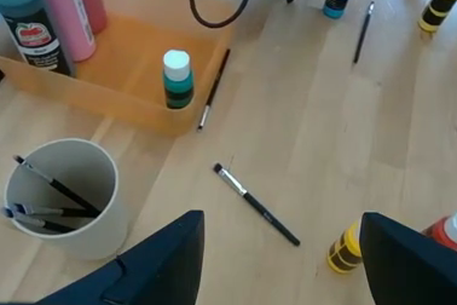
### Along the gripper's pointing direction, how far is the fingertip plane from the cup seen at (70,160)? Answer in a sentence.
Moving straight along its axis, the tool tip reaches the level of the cup seen at (70,160) after 22.2 centimetres.

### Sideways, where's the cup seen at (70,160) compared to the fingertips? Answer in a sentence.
To be in line with the cup seen at (70,160), the fingertips should slide 16.3 centimetres left.

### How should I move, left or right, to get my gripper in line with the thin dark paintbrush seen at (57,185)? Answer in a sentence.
From the hand's current position, the thin dark paintbrush seen at (57,185) is to the left.

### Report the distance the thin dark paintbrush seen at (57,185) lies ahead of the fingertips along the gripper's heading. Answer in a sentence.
Only counting the approach direction, the thin dark paintbrush seen at (57,185) is forward of the fingertip plane by 21.5 centimetres.

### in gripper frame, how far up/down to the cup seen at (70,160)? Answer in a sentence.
The gripper's vertical error to the cup seen at (70,160), expressed in its own frame, is 6.1 centimetres down.

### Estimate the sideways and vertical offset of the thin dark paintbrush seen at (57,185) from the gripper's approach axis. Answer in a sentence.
Aligning the claw with the thin dark paintbrush seen at (57,185) in the gripper's own frame takes 17.5 centimetres left and 8.2 centimetres down.

